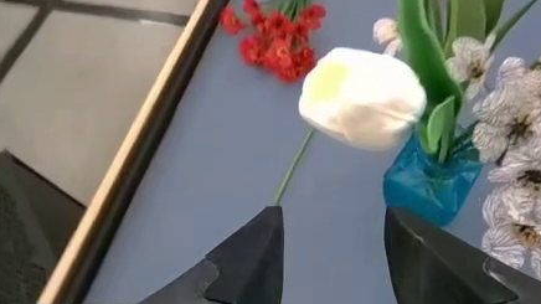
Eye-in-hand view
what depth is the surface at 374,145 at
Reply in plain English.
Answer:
13.7 cm or so.
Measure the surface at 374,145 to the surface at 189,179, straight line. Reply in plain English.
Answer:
Looks like 34.7 cm.
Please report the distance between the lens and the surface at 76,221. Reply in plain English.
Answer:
Depth: 88.2 cm.
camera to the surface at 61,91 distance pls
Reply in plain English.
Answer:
Around 170.2 cm.
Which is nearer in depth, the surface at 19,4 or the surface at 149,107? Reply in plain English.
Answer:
Closer: the surface at 149,107
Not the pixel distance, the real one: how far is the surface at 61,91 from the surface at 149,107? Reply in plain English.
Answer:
That's roughly 140.8 cm.
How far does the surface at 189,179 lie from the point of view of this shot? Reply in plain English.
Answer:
Somewhere near 45.9 cm.
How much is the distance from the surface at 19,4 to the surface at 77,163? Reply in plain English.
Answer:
Approximately 103.6 cm.
